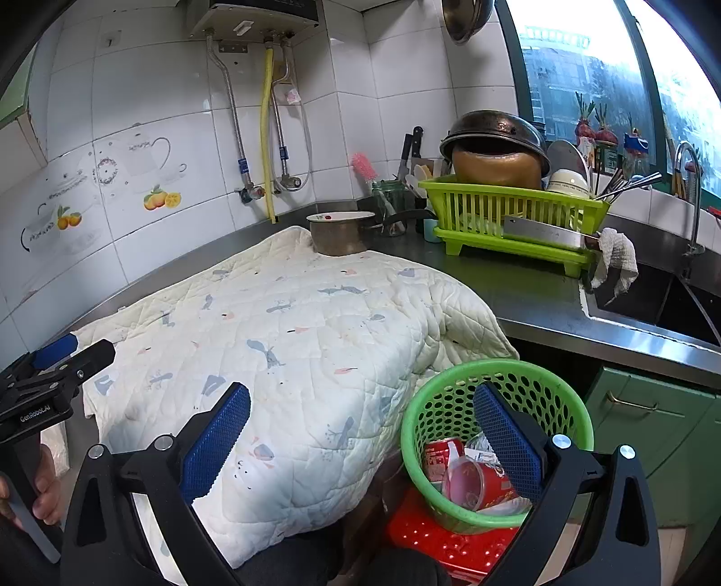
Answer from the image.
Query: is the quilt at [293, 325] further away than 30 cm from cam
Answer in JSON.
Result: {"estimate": true}
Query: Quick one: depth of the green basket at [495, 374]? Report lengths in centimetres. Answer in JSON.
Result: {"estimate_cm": 40}
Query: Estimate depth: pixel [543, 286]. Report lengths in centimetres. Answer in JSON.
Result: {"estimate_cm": 46}
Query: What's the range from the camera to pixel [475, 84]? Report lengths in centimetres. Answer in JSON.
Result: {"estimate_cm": 59}
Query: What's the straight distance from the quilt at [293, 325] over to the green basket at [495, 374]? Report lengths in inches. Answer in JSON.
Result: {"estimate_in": 13}
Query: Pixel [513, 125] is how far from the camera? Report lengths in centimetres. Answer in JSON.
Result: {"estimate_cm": 42}
